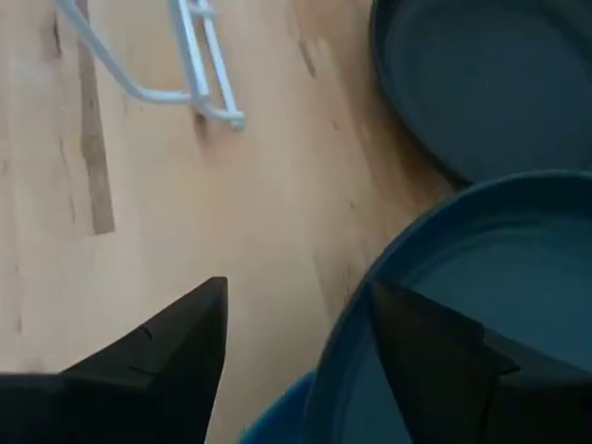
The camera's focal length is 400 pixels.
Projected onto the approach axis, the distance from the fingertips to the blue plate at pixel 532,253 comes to 4.1cm.
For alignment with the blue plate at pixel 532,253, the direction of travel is right.
